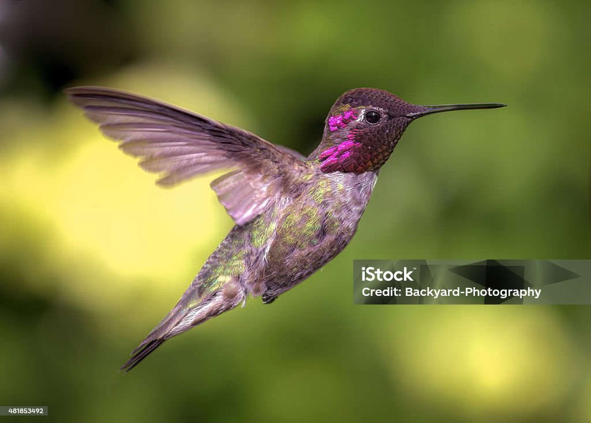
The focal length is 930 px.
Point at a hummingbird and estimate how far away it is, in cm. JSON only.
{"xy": [261, 190], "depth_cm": 17.8}
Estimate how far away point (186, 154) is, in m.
0.172
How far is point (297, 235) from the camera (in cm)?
17.9
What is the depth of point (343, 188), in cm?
17.6
